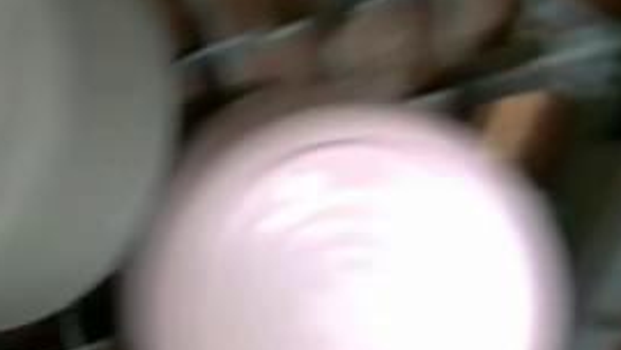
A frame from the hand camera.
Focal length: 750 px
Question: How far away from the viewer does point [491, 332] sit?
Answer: Point [491, 332] sits about 7.0 in away.

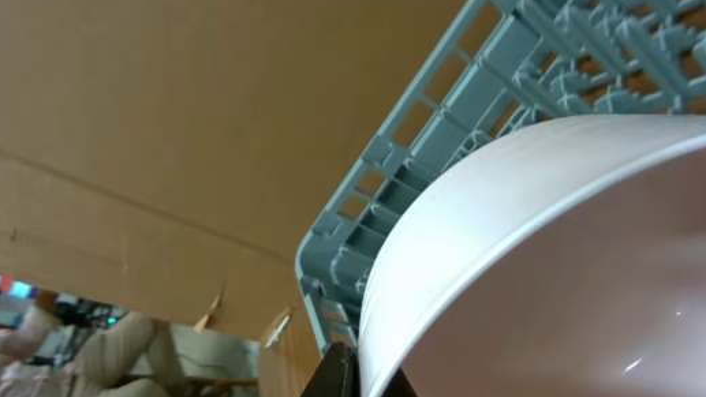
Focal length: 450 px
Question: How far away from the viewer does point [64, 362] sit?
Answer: Point [64, 362] sits about 77.6 in away.

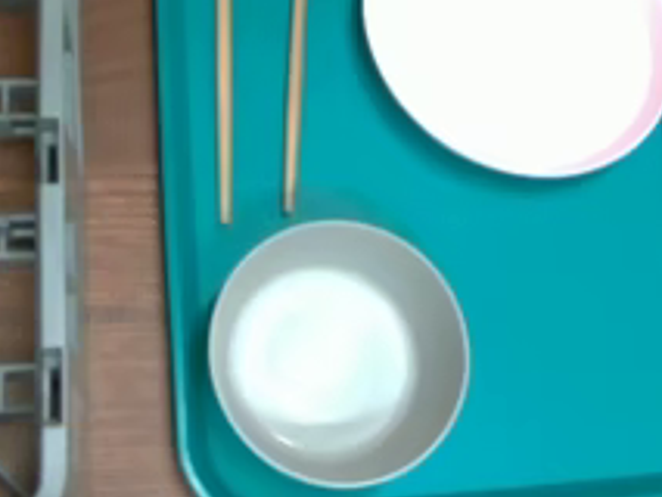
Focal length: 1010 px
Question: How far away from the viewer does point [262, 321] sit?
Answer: Point [262, 321] sits about 19.8 in away.

